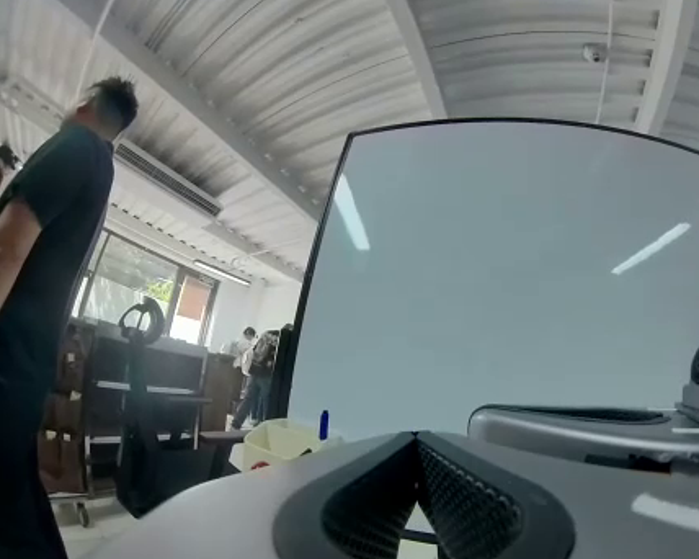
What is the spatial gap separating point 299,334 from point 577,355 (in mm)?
480

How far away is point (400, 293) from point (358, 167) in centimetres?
36.1

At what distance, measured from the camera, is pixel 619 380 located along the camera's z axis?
0.201 metres

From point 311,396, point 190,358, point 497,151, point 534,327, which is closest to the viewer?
point 534,327

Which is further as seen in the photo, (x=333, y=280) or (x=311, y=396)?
(x=333, y=280)

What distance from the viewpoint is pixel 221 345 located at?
4.317 metres

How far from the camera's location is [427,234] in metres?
0.442

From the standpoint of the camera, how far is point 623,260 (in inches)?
10.29

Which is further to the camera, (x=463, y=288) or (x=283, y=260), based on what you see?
(x=283, y=260)

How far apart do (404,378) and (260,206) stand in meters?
3.302

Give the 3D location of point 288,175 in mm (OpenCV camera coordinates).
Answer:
(-663, -1092, 2617)

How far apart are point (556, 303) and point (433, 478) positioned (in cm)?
36.3

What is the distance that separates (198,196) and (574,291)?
3343mm

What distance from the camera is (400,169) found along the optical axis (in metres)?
0.543

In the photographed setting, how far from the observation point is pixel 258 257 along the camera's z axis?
4291 millimetres

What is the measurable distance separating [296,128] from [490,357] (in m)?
2.334

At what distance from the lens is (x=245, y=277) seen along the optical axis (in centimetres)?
474.7

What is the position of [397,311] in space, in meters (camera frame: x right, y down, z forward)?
(0.080, 0.053, 0.405)

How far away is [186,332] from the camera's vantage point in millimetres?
4251

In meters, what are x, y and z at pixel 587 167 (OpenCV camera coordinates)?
(0.474, -0.265, 0.355)

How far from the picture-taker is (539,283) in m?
0.317

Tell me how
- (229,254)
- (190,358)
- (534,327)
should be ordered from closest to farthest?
1. (534,327)
2. (190,358)
3. (229,254)

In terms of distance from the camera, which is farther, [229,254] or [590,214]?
[229,254]
